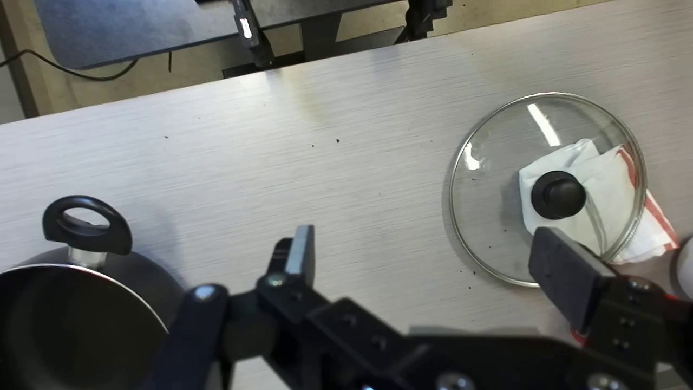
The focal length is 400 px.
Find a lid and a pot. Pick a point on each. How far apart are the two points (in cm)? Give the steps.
Lid: pixel (558, 195), depth ~ 48.4 cm
Pot: pixel (76, 325), depth ~ 48.5 cm
Difference in the image plane ~ 60.8 cm
Depth difference = 48.5 - 48.4 = 0.1 cm
Total distance = sqrt(difference in the image plane**2 + depth difference**2) = sqrt(60.8**2 + 0.1**2) = 60.8 cm
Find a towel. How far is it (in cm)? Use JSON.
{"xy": [647, 238], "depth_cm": 53.0}
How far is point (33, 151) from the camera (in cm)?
46.2
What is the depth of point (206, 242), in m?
0.51
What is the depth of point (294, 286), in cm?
11.0
